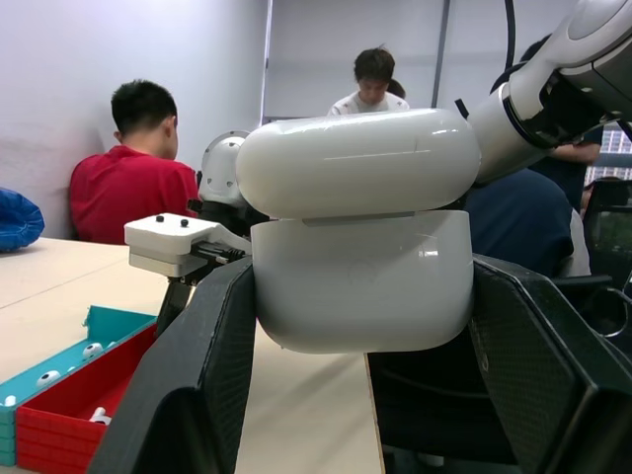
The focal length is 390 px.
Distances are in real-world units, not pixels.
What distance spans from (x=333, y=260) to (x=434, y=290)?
0.076ft

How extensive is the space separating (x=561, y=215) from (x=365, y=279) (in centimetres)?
96.3

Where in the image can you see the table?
[89,281]

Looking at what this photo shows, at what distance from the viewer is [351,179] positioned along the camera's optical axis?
78mm

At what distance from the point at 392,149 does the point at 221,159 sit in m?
0.28

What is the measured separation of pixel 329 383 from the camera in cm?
34.6

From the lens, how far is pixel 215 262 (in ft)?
0.90

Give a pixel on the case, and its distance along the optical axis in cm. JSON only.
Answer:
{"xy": [361, 231], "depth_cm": 8.7}

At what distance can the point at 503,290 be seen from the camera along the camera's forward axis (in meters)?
0.08

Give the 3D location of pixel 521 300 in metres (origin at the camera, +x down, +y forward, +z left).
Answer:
(0.011, 0.071, -0.039)

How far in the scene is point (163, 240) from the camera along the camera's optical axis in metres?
0.25

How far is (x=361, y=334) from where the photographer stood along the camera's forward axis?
87 mm

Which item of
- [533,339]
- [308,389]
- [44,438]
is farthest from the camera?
[308,389]

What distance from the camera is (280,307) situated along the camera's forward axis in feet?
0.29

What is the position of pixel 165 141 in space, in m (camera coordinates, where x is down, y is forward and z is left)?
(-0.279, 1.100, 0.417)

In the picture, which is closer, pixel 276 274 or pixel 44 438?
pixel 276 274

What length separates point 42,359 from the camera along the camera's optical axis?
0.34 meters

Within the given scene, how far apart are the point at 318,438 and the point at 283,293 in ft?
0.74

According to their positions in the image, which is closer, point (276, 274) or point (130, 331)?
point (276, 274)
